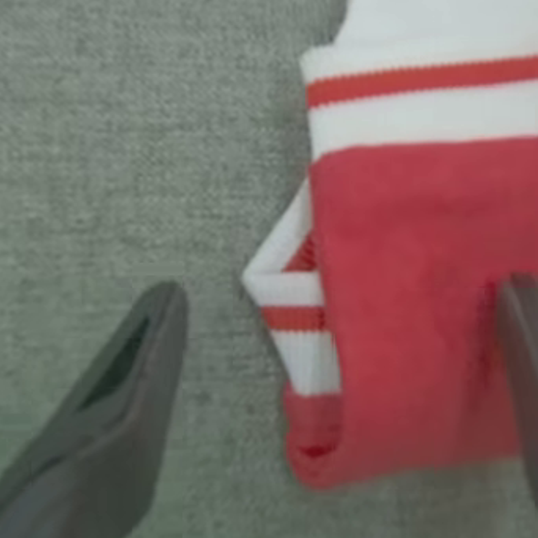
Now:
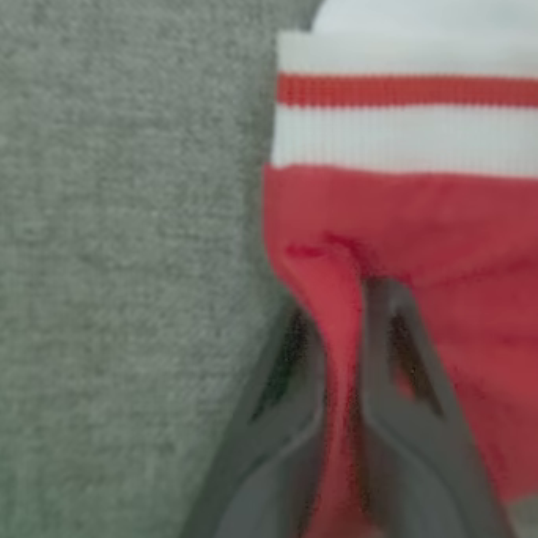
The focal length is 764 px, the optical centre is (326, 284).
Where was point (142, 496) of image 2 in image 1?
[184, 436]
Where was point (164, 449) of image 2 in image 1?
[200, 396]
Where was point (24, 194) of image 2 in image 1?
[76, 194]
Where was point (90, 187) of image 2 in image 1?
[129, 187]
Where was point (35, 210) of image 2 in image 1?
[85, 207]
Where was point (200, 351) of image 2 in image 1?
[226, 316]
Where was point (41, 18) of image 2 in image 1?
[82, 51]
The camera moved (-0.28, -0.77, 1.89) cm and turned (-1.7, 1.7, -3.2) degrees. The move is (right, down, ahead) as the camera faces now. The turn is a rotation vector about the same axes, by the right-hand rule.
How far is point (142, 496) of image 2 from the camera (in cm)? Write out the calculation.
Match in image 1: (184, 436)
Lens distortion: small
Corrected for the turn = (184, 436) rotated by (1.7, -1.7, 3.2) degrees = (154, 405)
Disparity in y = 405 - 496 = -91 px
Pixels from centre = 405 - 284 = 121 px
Depth = (focal length * move down - pixels from centre * move ahead) / disparity = (764 * (-0.77) - 121 * 1.89) / (-91) = (-588.28 - 228.69) / (-91) = -816.97 / (-91) = 9.0 cm
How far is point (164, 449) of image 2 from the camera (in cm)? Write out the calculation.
Match in image 1: (200, 396)
Lens distortion: small
Corrected for the turn = (200, 396) rotated by (1.7, -1.7, 3.2) degrees = (172, 366)
Disparity in y = 366 - 449 = -83 px
Pixels from centre = 366 - 284 = 82 px
Depth = (focal length * move down - pixels from centre * move ahead) / disparity = (764 * (-0.77) - 82 * 1.89) / (-83) = (-588.28 - 154.98) / (-83) = -743.26 / (-83) = 9.0 cm
